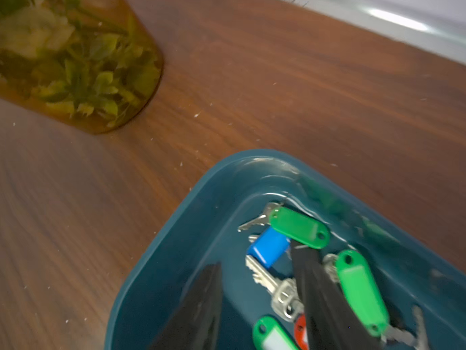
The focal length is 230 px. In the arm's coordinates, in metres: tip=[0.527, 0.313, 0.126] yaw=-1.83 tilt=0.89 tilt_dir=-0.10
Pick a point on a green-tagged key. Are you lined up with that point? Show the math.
Green-tagged key: pixel (302, 228)
Where the gripper would land if lowered vertically: (276, 266)
Error right in the picture: about 0.023 m
Error up in the picture: about 0.027 m
Picture right, in the arm's axes = (cos(yaw), sin(yaw)) = (cos(-1.83), sin(-1.83)) = (-0.256, -0.967)
Picture up, in the arm's axes = (-sin(yaw), cos(yaw)) = (0.967, -0.256)
Move = error right * picture right + error up * picture up = 0.023 * (-0.256, -0.967) + 0.027 * (0.967, -0.256) = (0.020, -0.029) m
New position = tip + move = (0.527, 0.313) + (0.020, -0.029) = (0.547, 0.284) m
Distance to move = sqrt(0.020^2 + (-0.029)^2) = 0.035 m
Lined up (within 0.02 m)? 0.035 >= 0.02, so no
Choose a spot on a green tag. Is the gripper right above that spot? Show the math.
Green tag: pixel (264, 328)
Where the gripper would land if lowered vertically: (276, 266)
Error right in the picture: about -0.011 m
Error up in the picture: about -0.041 m
Picture right, in the arm's axes = (cos(yaw), sin(yaw)) = (cos(-1.83), sin(-1.83)) = (-0.256, -0.967)
Picture up, in the arm's axes = (-sin(yaw), cos(yaw)) = (0.967, -0.256)
Move = error right * picture right + error up * picture up = -0.011 * (-0.256, -0.967) + (-0.041) * (0.967, -0.256) = (-0.037, 0.021) m
New position = tip + move = (0.527, 0.313) + (-0.037, 0.021) = (0.490, 0.334) m
Distance to move = sqrt((-0.037)^2 + 0.021^2) = 0.043 m
Lined up (within 0.02 m)? 0.043 >= 0.02, so no
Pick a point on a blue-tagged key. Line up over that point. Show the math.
Blue-tagged key: pixel (271, 245)
Where the gripper would land if lowered vertically: (276, 266)
Error right in the picture: about -0.003 m
Error up in the picture: about 0.015 m
Picture right, in the arm's axes = (cos(yaw), sin(yaw)) = (cos(-1.83), sin(-1.83)) = (-0.256, -0.967)
Picture up, in the arm's axes = (-sin(yaw), cos(yaw)) = (0.967, -0.256)
Move = error right * picture right + error up * picture up = -0.003 * (-0.256, -0.967) + 0.015 * (0.967, -0.256) = (0.015, -0.001) m
New position = tip + move = (0.527, 0.313) + (0.015, -0.001) = (0.542, 0.312) m
Distance to move = sqrt(0.015^2 + (-0.001)^2) = 0.015 m
Lined up already (within 0.02 m)? 0.015 < 0.02, so yes
